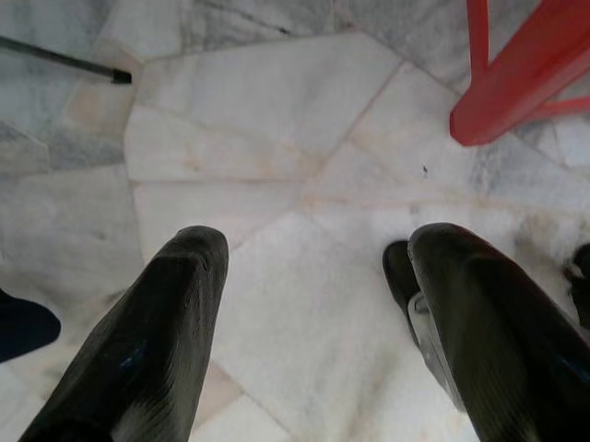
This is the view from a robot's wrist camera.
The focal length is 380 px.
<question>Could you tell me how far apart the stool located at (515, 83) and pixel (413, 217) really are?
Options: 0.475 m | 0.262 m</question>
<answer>0.262 m</answer>
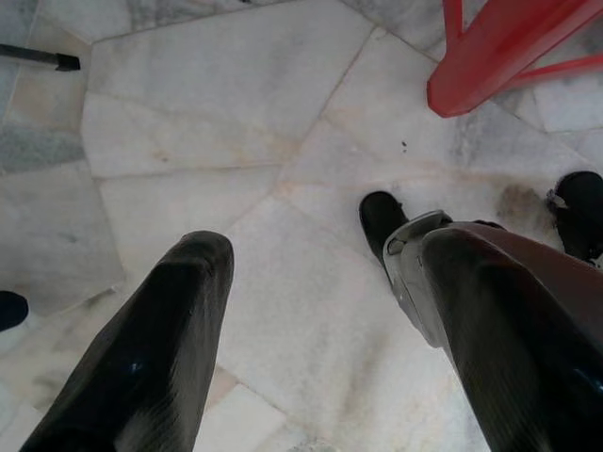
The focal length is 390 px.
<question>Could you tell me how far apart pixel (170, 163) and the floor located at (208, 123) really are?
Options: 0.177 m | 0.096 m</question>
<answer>0.096 m</answer>
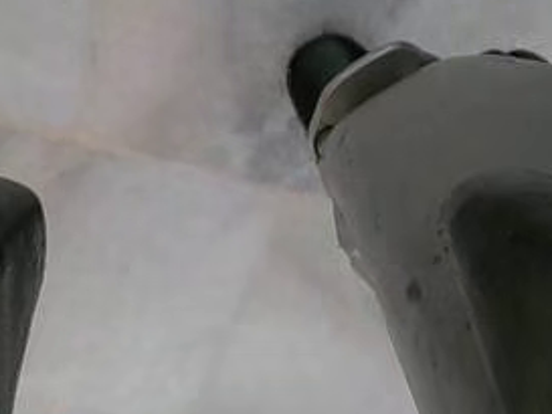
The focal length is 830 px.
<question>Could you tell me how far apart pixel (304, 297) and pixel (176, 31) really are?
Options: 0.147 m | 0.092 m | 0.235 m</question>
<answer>0.235 m</answer>
